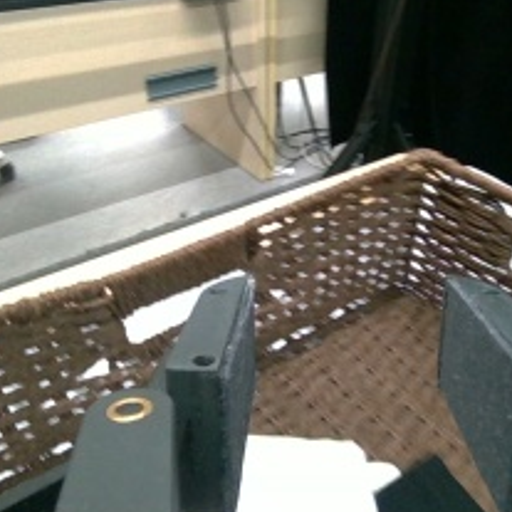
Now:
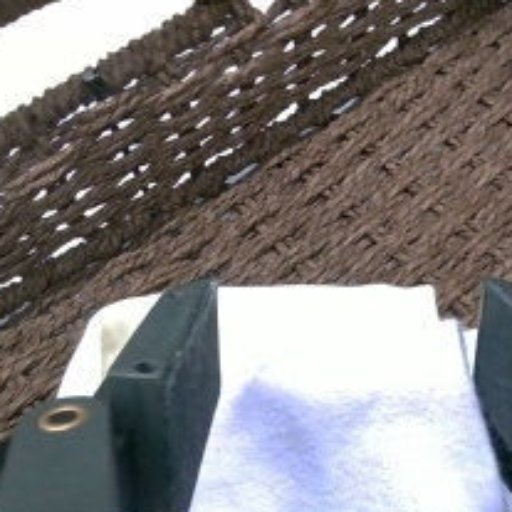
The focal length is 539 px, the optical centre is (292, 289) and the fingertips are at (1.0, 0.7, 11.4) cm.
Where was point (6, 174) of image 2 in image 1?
[142, 366]
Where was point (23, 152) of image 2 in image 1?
[152, 356]
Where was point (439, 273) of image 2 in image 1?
[361, 440]
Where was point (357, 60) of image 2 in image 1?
[321, 319]
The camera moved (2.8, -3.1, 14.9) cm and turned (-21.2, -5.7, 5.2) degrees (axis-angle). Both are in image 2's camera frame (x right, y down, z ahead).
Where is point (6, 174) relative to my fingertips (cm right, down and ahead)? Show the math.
Same point in image 1: (142, 366)
Lens distortion: small
Corrected for the turn = (142, 366) rotated by (21.2, 5.7, -5.2) degrees = (196, 175)
Shift in x = 196 - 6 = 190 px
Pixels from centre = 196 - 292 = -96 px
Depth = (focal length × move right - pixels from centre × move ahead) / shift = (539 × 2.8 - (-96) × 14.9) / 190 = (1509.2 - (-1430.4)) / 190 = 2939.6 / 190 = 15.5 cm
Right of the camera = (x - centre x) × depth / focal length = (6 - 292) × 15.5 / 539 = -8.2 cm
Down from the camera = (y - centre y) × depth / focal length = (174 - 289) × 15.5 / 539 = -3.3 cm
Offset = (right, down, depth) - fingertips = (-8.2, -3.3, 15.5) - (1.0, 0.7, 11.4) = (-9.2, -4.0, 4.1) cm
Between the fingers? no
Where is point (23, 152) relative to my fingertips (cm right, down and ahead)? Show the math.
Same point in image 1: (152, 356)
Lens distortion: small
Corrected for the turn = (152, 356) rotated by (21.2, 5.7, -5.2) degrees = (204, 164)
Shift in x = 204 - 23 = 181 px
Pixels from centre = 204 - 292 = -88 px
Depth = (focal length × move right - pixels from centre × move ahead) / shift = (539 × 2.8 - (-88) × 14.9) / 181 = (1509.2 - (-1311.2)) / 181 = 2820.4 / 181 = 15.6 cm
Right of the camera = (x - centre x) × depth / focal length = (23 - 292) × 15.6 / 539 = -7.8 cm
Down from the camera = (y - centre y) × depth / focal length = (152 - 289) × 15.6 / 539 = -4.0 cm
Offset = (right, down, depth) - fingertips = (-7.8, -4.0, 15.6) - (1.0, 0.7, 11.4) = (-8.8, -4.7, 4.2) cm
Between the fingers? no
